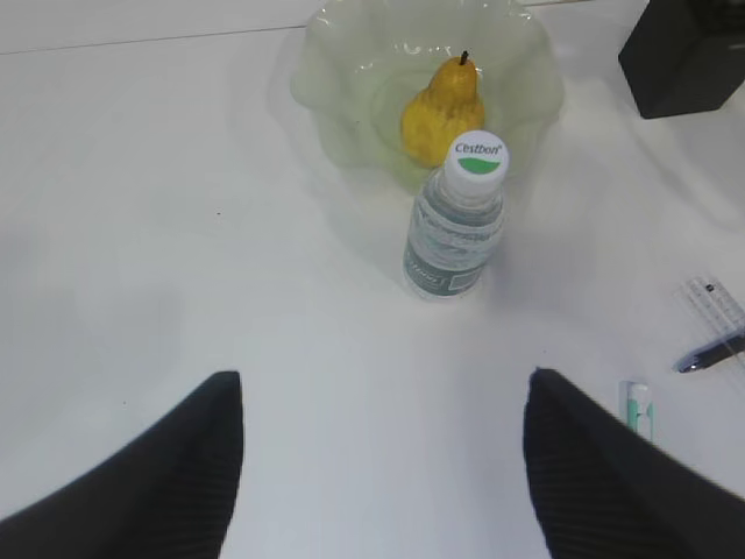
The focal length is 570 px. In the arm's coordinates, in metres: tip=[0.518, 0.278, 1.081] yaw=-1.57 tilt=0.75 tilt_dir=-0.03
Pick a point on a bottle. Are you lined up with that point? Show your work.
Bottle: pixel (459, 206)
Where the gripper would land if lowered vertically: (367, 471)
Offset right in the picture ≈ 0.049 m
Offset up in the picture ≈ 0.135 m
Picture right, in the arm's axes = (cos(yaw), sin(yaw)) = (cos(-1.57), sin(-1.57)) = (0.001, -1.000)
Picture up, in the arm's axes = (-sin(yaw), cos(yaw)) = (1.000, 0.001)
Move = offset right · picture right + offset up · picture up = 0.049 · (0.001, -1.000) + 0.135 · (1.000, 0.001) = (0.135, -0.049) m
Target = tip + move = (0.518, 0.278) + (0.135, -0.049) = (0.653, 0.229) m
Length of the move = √(0.135² + (-0.049)²) = 0.144 m
Lined up (within 0.02 m)? 0.144 ≥ 0.02, so no
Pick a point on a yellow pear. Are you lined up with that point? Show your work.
Yellow pear: pixel (446, 110)
Where the gripper would land if lowered vertically: (367, 471)
Offset right in the picture ≈ 0.057 m
Offset up in the picture ≈ 0.260 m
Picture right, in the arm's axes = (cos(yaw), sin(yaw)) = (cos(-1.57), sin(-1.57)) = (0.001, -1.000)
Picture up, in the arm's axes = (-sin(yaw), cos(yaw)) = (1.000, 0.001)
Move = offset right · picture right + offset up · picture up = 0.057 · (0.001, -1.000) + 0.260 · (1.000, 0.001) = (0.260, -0.057) m
Target = tip + move = (0.518, 0.278) + (0.260, -0.057) = (0.778, 0.221) m
Length of the move = √(0.260² + (-0.057)²) = 0.266 m
Lined up (within 0.02 m)? 0.266 ≥ 0.02, so no
